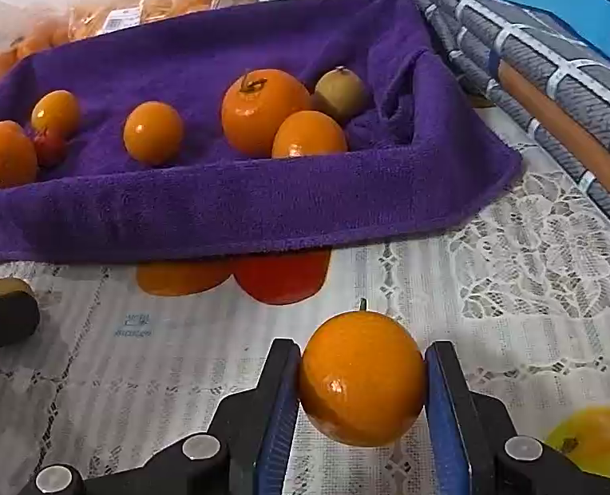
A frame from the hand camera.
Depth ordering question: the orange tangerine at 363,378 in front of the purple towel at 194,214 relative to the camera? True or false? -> True
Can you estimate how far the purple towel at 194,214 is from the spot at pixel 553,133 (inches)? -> I get 6.2 inches.
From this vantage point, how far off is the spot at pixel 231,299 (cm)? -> It's 18.3 centimetres away.
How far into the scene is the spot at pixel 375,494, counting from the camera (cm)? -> That's 12.3 centimetres.
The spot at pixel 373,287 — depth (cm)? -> That's 17.5 centimetres.
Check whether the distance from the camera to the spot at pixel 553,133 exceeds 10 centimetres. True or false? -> True
